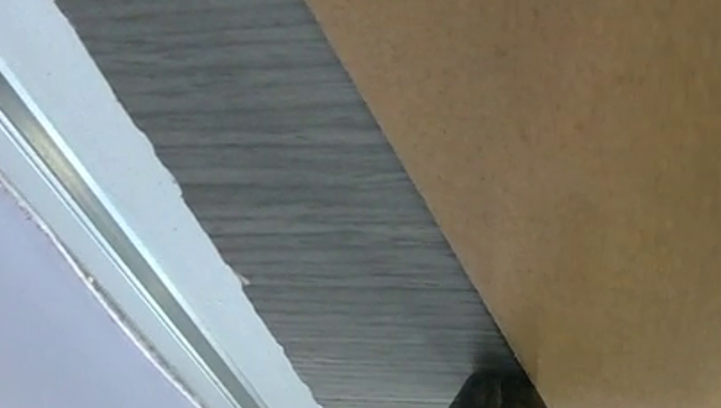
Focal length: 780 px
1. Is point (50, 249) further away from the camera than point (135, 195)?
Yes.
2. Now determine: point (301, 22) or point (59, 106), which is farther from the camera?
Point (59, 106).
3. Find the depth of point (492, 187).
102 millimetres.
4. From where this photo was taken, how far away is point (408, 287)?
126 millimetres.
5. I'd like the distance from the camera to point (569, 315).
115 millimetres.
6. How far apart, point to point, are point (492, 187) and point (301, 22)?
31 millimetres.
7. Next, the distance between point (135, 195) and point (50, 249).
89 millimetres.
